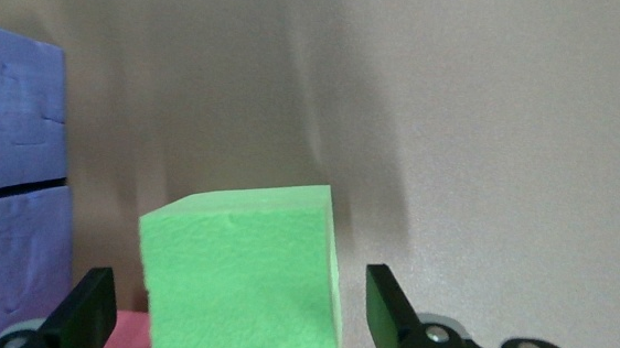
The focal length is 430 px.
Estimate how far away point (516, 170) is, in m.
0.178
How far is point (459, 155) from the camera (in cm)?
18.1
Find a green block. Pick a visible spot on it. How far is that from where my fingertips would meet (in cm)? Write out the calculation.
Where the fingertips would meet: at (241, 272), depth ≈ 16.4 cm
Green block: at (241, 270), depth ≈ 12.9 cm
Forward = object depth − fingertip depth = 12.9 − 16.4 = -3.5 cm
Right of the fingertips ≈ 0.2 cm
Down from the fingertips ≈ -1.3 cm
Distance = √(forward² + right² + down²) = √((-3.5)² + 0.2² + (-1.3)²) = 3.7 cm
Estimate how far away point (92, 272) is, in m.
0.141
